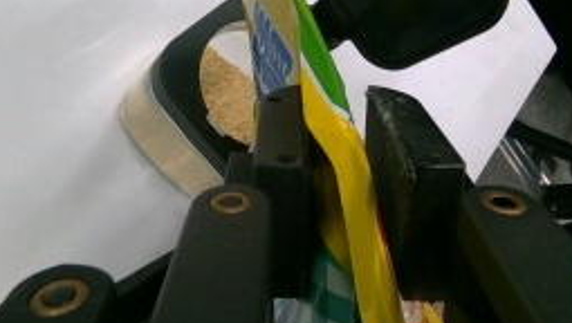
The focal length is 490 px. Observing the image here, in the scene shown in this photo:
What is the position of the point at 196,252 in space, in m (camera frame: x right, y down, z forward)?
(-0.012, 0.012, 0.065)

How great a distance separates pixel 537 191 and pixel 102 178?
4.881ft

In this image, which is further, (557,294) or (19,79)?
(19,79)

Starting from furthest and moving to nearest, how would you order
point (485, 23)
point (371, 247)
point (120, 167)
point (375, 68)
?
point (375, 68)
point (120, 167)
point (485, 23)
point (371, 247)

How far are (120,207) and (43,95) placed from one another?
6.8 centimetres

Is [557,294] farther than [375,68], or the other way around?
[375,68]

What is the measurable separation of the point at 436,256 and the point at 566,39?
1434 millimetres

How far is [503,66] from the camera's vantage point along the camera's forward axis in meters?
0.424

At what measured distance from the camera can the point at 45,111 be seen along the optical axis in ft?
0.787

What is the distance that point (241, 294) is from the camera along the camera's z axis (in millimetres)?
59

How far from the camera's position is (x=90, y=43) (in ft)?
0.831

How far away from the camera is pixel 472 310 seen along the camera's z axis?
76 mm

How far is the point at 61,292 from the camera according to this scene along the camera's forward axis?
6.2 centimetres

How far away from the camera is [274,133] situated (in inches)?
3.65

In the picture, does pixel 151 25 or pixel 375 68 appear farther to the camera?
pixel 375 68

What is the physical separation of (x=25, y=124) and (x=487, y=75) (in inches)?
13.87

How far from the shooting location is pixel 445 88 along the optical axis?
15.12 inches

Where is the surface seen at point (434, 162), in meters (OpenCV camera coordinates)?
(0.024, 0.000, 0.079)

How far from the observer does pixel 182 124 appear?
0.196 meters

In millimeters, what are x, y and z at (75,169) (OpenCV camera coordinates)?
(-105, 4, 244)

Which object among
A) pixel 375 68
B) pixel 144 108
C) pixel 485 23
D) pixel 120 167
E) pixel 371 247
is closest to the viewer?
pixel 371 247

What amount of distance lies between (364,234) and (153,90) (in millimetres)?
135

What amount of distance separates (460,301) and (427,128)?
0.100ft
